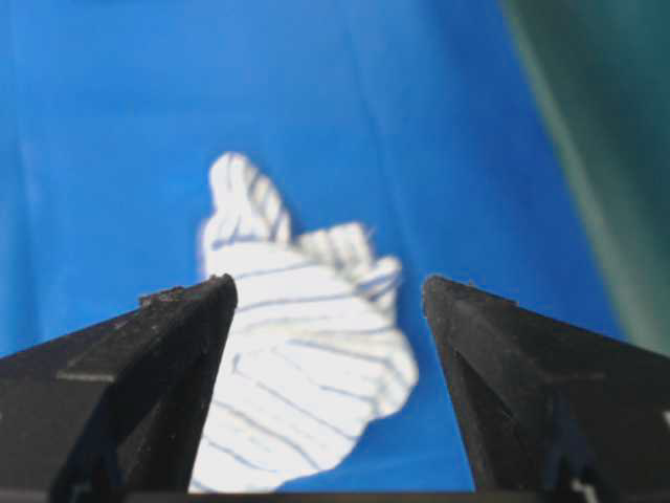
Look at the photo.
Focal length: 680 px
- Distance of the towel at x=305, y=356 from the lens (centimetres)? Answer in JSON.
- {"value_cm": 48.2}
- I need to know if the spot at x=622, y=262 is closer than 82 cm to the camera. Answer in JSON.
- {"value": true}
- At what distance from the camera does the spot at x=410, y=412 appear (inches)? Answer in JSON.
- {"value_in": 19.5}
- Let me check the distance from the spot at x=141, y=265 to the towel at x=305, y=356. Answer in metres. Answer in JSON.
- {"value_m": 0.138}
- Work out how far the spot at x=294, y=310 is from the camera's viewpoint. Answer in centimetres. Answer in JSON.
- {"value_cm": 49.3}
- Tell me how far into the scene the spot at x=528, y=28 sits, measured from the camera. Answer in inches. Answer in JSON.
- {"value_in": 24.7}
